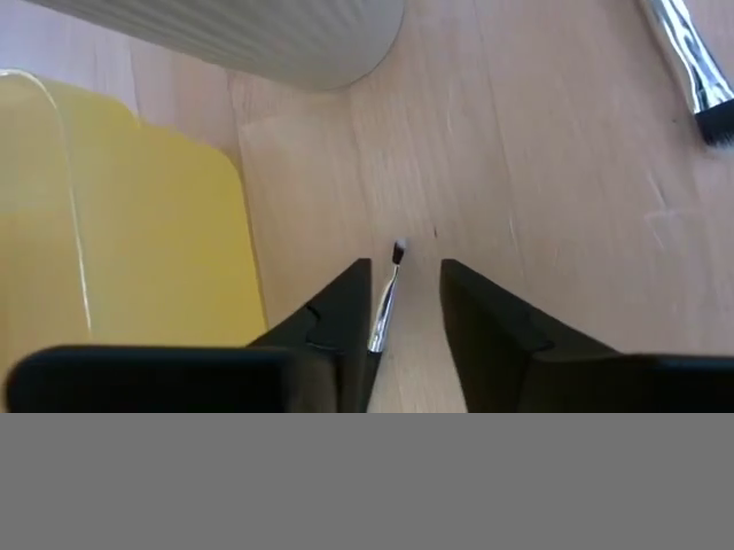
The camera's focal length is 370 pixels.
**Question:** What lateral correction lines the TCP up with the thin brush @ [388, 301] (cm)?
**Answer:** left: 0.4 centimeters

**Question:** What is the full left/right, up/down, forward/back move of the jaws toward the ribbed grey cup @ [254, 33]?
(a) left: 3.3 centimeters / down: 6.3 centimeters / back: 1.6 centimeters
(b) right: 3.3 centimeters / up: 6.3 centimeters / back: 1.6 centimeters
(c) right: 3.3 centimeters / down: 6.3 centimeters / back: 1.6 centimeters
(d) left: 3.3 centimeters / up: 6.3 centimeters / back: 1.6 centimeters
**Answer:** (d)

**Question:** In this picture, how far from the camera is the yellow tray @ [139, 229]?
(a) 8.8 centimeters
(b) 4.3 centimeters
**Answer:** (a)

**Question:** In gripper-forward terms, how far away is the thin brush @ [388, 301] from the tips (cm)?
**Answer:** 1.1 centimeters

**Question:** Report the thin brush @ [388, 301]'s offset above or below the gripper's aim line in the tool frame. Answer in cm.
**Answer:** down: 1.7 centimeters

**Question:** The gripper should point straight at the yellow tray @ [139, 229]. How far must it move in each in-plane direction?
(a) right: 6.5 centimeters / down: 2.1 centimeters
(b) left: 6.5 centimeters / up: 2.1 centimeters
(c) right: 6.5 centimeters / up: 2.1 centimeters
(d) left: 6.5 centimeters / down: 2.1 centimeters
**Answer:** (b)

